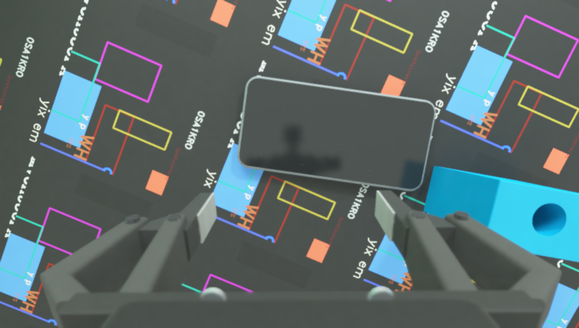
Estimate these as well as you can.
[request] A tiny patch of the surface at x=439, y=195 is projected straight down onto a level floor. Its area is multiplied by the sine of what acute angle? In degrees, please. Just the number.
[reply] 0
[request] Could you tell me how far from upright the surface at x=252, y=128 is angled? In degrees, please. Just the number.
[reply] 90
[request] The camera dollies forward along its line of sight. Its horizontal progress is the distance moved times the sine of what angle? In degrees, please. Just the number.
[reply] 6
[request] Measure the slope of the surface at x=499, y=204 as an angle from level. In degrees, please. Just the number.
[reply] 0
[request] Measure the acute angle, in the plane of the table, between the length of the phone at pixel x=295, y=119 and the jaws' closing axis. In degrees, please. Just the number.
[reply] 9
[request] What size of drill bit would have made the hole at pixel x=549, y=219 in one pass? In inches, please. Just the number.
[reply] 0.8
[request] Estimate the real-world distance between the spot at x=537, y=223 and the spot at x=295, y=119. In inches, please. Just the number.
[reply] 7.2
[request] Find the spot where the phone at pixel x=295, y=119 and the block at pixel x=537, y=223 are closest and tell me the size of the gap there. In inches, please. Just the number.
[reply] 0.4
